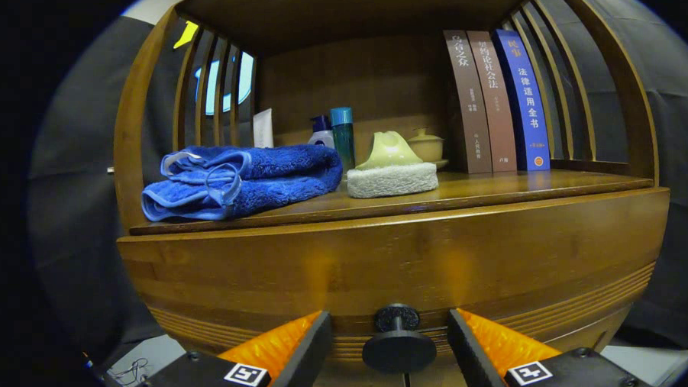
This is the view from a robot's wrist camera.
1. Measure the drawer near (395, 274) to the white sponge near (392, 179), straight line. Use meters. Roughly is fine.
about 0.08 m
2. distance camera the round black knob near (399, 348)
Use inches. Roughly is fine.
about 4 in
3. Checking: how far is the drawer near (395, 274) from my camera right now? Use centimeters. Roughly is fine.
about 12 cm
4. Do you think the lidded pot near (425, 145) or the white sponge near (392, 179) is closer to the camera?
the white sponge
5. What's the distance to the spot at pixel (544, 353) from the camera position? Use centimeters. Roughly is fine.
about 5 cm
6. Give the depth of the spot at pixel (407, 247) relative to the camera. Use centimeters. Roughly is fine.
about 12 cm
